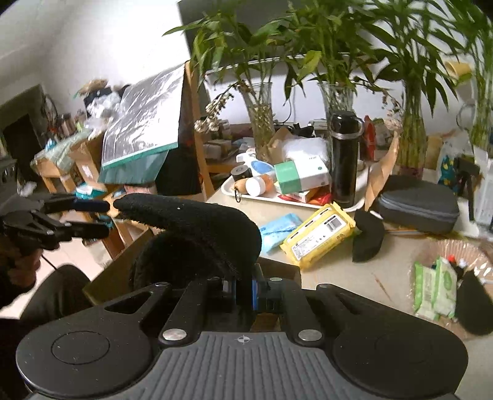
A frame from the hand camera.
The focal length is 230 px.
Operator: What's the depth of the yellow wipes pack @ (329,225) in this frame? Round it.
Robot: The yellow wipes pack @ (329,225) sits about 42cm away.
Operator: What is the direct line distance between the blue tissue pack @ (278,230) and the white tray @ (226,188)? Round it.
Robot: They're about 27cm apart.
Operator: What's the camera's distance to the white tray @ (226,188)? Round it.
Robot: Estimated at 74cm.
Operator: How long is the yellow wipes pack @ (329,225) please? Round it.
Robot: Roughly 14cm at its longest.
